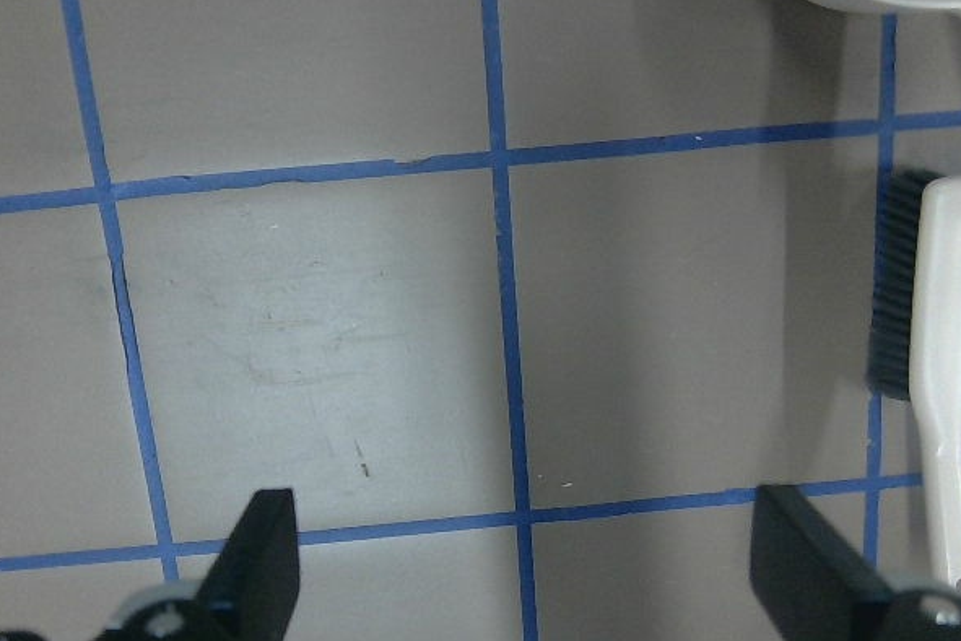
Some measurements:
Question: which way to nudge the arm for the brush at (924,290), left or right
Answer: right

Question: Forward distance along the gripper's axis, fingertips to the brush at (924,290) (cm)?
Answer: 28.9

